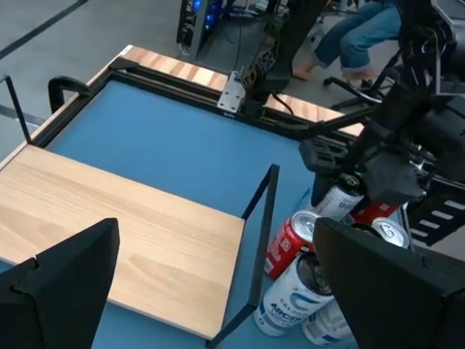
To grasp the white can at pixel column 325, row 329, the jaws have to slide right.
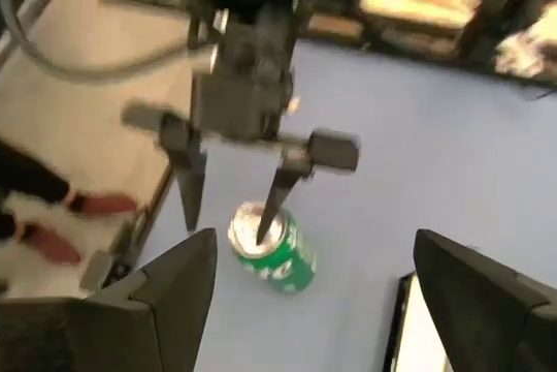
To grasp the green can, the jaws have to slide left.
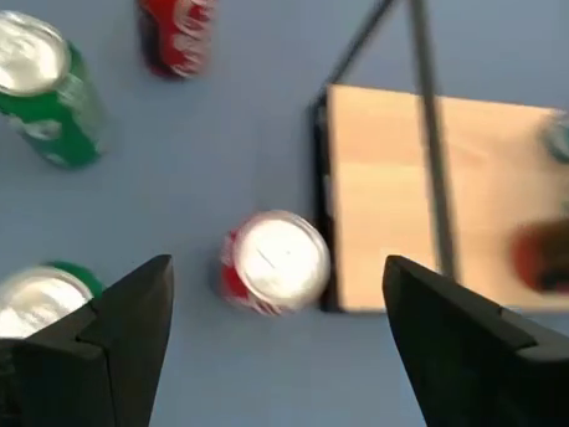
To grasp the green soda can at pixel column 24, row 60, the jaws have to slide left.
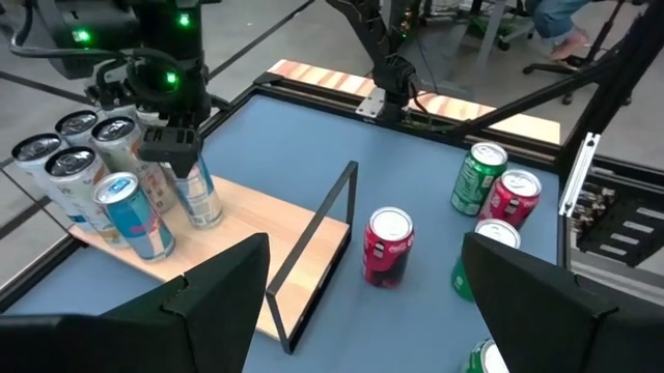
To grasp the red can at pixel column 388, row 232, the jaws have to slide right.
